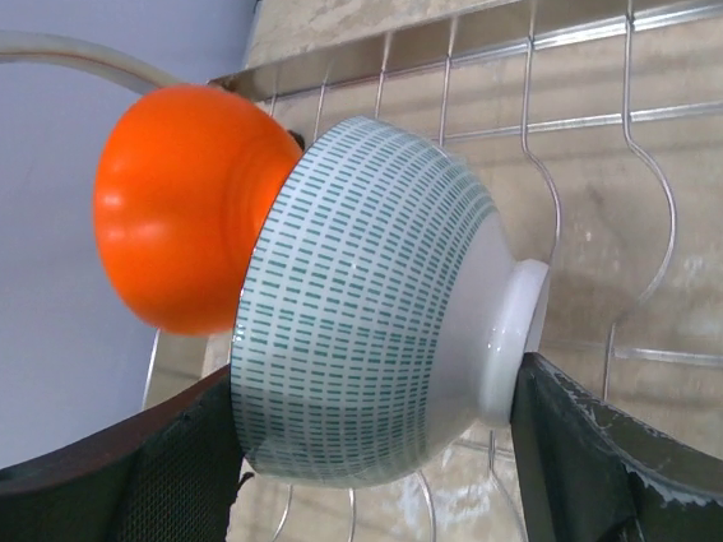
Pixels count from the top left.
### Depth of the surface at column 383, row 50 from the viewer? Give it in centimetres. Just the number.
25.3

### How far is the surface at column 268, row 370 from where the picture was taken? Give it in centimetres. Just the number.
11.7

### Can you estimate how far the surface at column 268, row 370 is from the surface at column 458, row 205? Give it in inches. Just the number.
2.2

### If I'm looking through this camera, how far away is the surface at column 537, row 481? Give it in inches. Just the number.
4.3

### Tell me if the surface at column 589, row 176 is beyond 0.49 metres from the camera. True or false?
False.

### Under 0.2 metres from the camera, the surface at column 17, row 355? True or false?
False.

